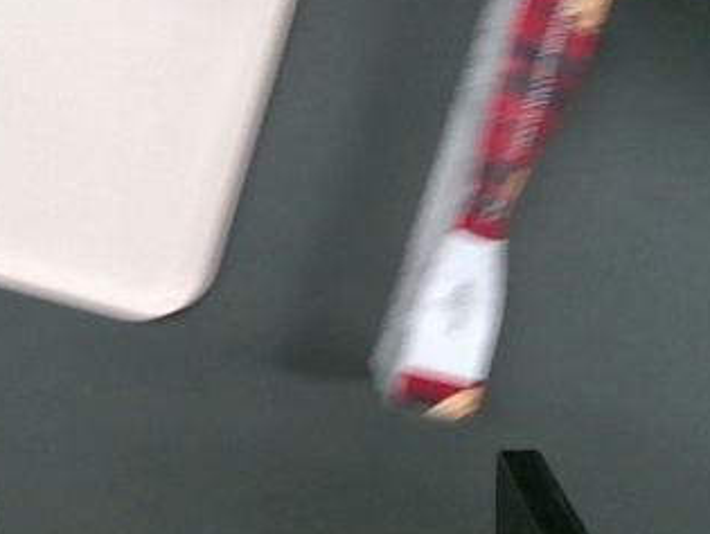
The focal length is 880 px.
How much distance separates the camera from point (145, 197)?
43.3cm

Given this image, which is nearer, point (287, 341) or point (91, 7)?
point (91, 7)

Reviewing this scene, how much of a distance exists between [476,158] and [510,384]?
13.7 cm

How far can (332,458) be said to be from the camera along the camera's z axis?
1.554 feet

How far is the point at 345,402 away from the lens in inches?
18.47

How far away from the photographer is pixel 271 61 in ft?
1.414

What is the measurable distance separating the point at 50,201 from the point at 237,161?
95 mm

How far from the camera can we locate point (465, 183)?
41.3 cm

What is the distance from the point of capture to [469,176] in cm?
40.8

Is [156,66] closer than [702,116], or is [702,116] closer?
[156,66]

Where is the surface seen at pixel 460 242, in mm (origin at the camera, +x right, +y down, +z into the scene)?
(48, -12, 404)

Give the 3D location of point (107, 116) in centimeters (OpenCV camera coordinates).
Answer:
(-12.3, -7.5, 42.3)

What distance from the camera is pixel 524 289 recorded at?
47.4 centimetres

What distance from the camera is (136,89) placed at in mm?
423

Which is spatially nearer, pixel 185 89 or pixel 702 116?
pixel 185 89

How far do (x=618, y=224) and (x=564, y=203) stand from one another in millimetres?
32

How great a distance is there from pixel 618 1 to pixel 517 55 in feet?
0.310

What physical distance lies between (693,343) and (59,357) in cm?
33.8

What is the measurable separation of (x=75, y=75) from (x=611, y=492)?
0.363 meters

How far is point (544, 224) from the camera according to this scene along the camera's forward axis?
469 millimetres

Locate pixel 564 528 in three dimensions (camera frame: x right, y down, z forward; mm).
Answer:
(28, 35, 125)
